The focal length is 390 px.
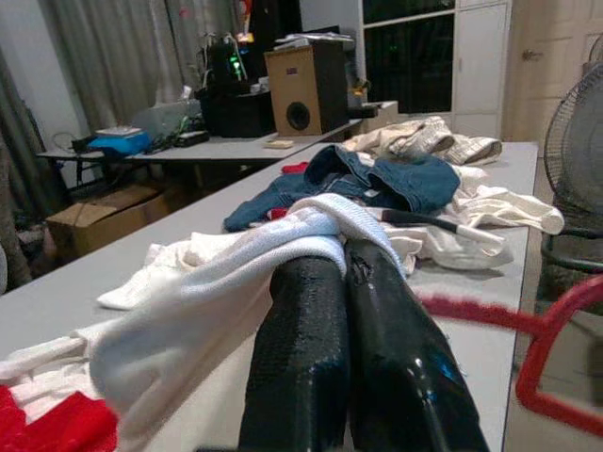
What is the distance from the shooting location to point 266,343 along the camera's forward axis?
0.06 meters

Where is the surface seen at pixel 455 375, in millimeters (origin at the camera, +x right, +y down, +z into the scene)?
(24, 24, 61)

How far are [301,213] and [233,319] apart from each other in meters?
0.03

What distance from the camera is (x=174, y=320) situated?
10.1cm

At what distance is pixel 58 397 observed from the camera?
347mm

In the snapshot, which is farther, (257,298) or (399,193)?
(399,193)

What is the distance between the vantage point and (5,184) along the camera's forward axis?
110.6 cm

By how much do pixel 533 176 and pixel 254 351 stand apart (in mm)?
886

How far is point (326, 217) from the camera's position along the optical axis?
90mm

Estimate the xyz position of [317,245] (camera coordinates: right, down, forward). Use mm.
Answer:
(3, 4, 82)

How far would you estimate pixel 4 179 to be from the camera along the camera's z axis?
110.0 centimetres

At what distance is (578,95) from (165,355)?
117.4 centimetres

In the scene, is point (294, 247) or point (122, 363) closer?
point (294, 247)

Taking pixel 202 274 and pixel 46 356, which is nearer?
pixel 202 274

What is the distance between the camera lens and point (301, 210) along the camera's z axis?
0.309 ft

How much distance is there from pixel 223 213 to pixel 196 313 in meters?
0.72

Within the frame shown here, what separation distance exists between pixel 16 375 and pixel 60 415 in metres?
0.10

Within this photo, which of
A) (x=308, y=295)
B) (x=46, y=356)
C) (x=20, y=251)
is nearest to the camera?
(x=308, y=295)

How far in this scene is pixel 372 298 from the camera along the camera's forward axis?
2.65 inches

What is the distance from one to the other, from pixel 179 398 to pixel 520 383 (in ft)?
0.35

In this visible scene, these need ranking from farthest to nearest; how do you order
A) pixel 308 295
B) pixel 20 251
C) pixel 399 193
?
1. pixel 20 251
2. pixel 399 193
3. pixel 308 295

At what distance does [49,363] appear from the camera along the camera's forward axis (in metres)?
0.39

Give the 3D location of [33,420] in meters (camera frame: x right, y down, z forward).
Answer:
(-0.227, 0.162, 0.320)
